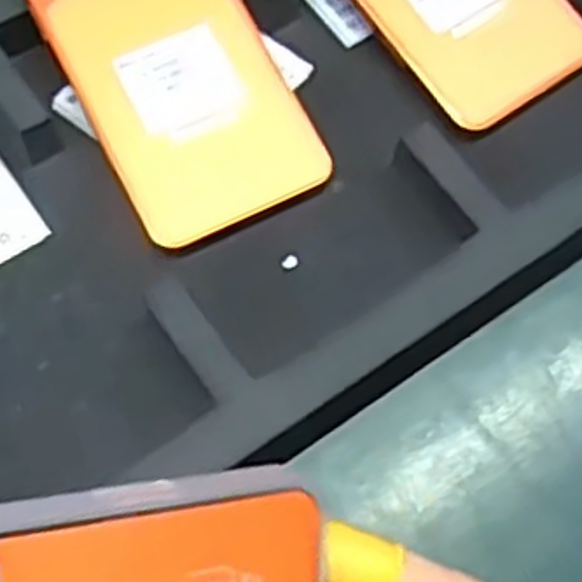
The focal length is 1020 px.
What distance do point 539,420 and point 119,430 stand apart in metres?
0.153

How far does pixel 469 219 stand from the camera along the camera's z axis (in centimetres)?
37.5

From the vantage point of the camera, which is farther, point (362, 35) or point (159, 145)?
point (362, 35)

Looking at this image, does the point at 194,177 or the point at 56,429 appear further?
the point at 194,177

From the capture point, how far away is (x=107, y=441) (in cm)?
34.7

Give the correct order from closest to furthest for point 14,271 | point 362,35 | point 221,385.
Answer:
point 221,385
point 14,271
point 362,35

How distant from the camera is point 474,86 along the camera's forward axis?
16.03 inches

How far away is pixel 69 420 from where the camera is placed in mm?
351

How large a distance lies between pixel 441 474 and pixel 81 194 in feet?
0.569

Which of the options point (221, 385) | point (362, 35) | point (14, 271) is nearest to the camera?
point (221, 385)

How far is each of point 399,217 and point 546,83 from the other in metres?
0.087

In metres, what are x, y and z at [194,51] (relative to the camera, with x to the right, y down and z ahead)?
(-0.038, -0.094, 0.401)

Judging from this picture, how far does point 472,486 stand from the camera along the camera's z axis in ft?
1.197

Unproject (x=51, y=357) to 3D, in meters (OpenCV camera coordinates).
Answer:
(-0.086, 0.024, 0.363)

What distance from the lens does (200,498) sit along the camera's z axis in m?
0.217

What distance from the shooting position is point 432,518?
0.361 metres

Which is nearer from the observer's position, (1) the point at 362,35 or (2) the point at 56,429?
(2) the point at 56,429

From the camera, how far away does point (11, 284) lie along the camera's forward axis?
0.379 m

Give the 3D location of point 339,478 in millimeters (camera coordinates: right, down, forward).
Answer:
(18, 68, 369)

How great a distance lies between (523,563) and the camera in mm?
355

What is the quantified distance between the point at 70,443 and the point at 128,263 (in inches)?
2.87

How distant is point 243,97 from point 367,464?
0.489 feet
